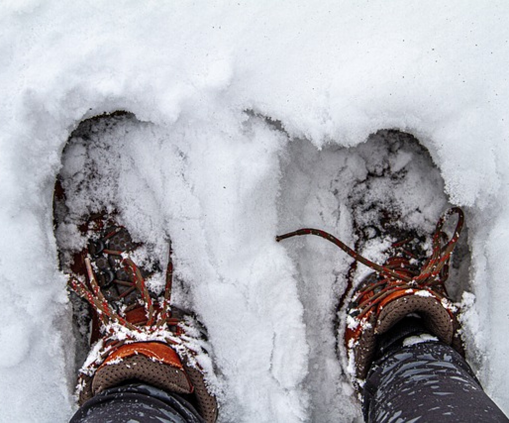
[INFO] the hiking boot at (398, 294) depth estimate: 64.7 centimetres
[INFO] the snow-covered boot at (133, 321) grasp width: 10.2 centimetres
